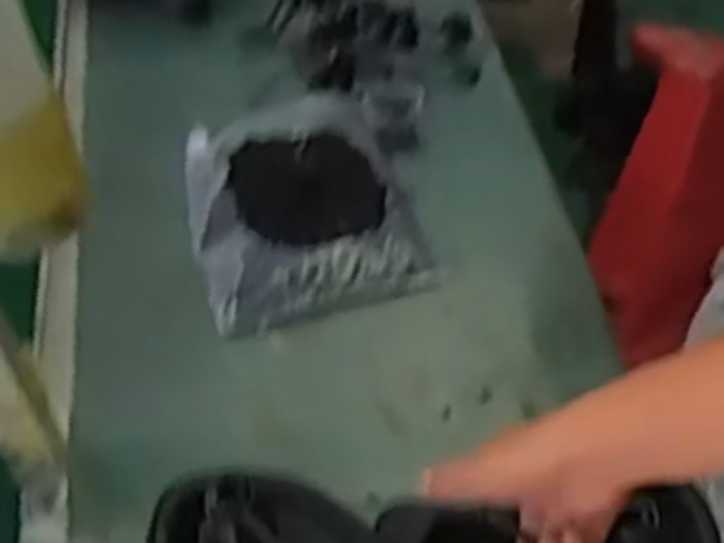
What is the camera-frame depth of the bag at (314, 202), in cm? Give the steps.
Edge pixels: (191, 248), (402, 186)
True size across the view ≈ 22.6 cm
Apparent size = √((402 - 191)² + (248 - 186)²) = 220 px
Focal length ≈ 1130 px
Depth = focal length · true size / apparent size = 1130 · 22.6 / 220 = 116.1 cm
